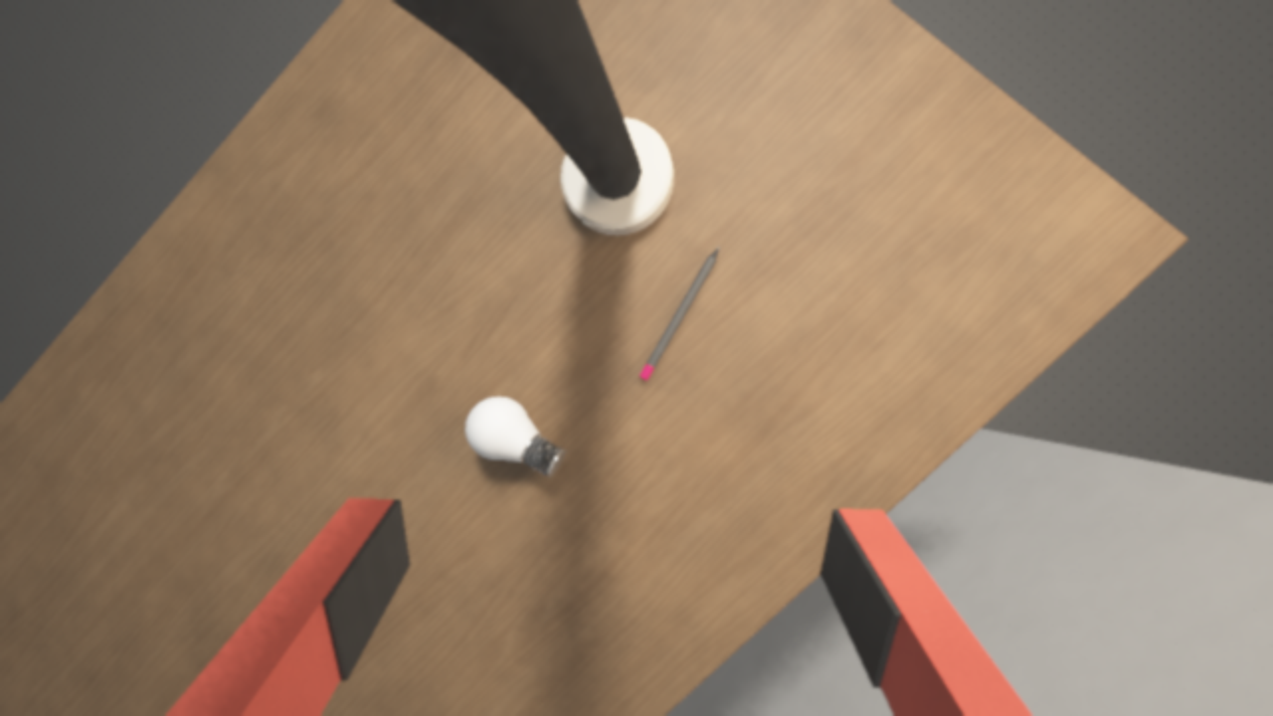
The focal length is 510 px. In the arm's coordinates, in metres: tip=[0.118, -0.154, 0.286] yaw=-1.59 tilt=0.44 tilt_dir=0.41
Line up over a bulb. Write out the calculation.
Bulb: pixel (510, 436)
Going straight down, the gripper lands at: (689, 428)
Offset right in the image ≈ -0.132 m
Offset up in the image ≈ -0.008 m
Image right, in the arm's axes = (cos(yaw), sin(yaw)) = (cos(-1.59), sin(-1.59)) = (-0.019, -1.000)
Image up, in the arm's axes = (-sin(yaw), cos(yaw)) = (1.000, -0.019)
Move = offset right × image right + offset up × image up = -0.132 × (-0.019, -1.000) + (-0.008) × (1.000, -0.019) = (-0.005, 0.132) m
Target = tip + move = (0.118, -0.154) + (-0.005, 0.132) = (0.113, -0.022) m
Distance to move = √((-0.005)² + 0.132²) = 0.132 m
Already lined up (within 0.02 m)? 0.132 ≥ 0.02, so no
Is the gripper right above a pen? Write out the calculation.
Pen: pixel (679, 315)
Going straight down, the gripper lands at: (689, 428)
Offset right in the image ≈ -0.010 m
Offset up in the image ≈ 0.090 m
Image right, in the arm's axes = (cos(yaw), sin(yaw)) = (cos(-1.59), sin(-1.59)) = (-0.019, -1.000)
Image up, in the arm's axes = (-sin(yaw), cos(yaw)) = (1.000, -0.019)
Move = offset right × image right + offset up × image up = -0.010 × (-0.019, -1.000) + 0.090 × (1.000, -0.019) = (0.090, 0.008) m
Target = tip + move = (0.118, -0.154) + (0.090, 0.008) = (0.208, -0.146) m
Distance to move = √(0.090² + 0.008²) = 0.090 m
Lined up (within 0.02 m)? 0.090 ≥ 0.02, so no
